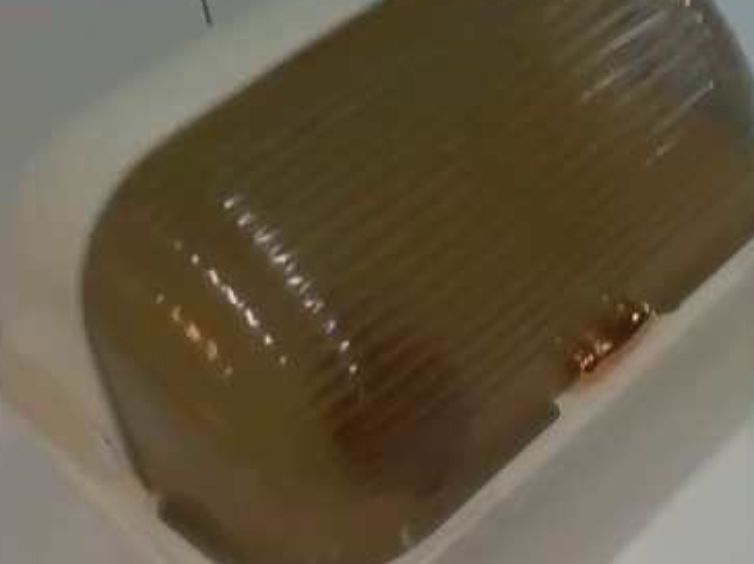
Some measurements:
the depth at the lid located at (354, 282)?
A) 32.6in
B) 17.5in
B
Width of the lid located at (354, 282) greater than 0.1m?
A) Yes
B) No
A
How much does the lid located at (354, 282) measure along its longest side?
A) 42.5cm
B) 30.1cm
B
